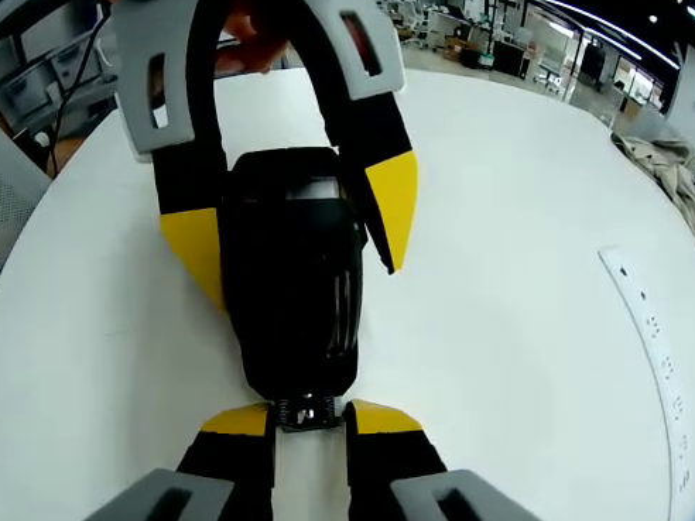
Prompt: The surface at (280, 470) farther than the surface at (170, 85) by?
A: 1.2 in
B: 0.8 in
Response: A

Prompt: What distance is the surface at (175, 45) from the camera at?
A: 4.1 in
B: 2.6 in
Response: B

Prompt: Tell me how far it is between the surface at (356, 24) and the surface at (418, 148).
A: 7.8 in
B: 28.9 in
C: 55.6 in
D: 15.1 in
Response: A

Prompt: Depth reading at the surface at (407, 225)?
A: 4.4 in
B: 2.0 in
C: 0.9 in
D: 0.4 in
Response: A

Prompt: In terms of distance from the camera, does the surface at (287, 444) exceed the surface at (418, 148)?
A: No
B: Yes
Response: A

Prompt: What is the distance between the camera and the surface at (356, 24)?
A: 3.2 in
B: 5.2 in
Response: A

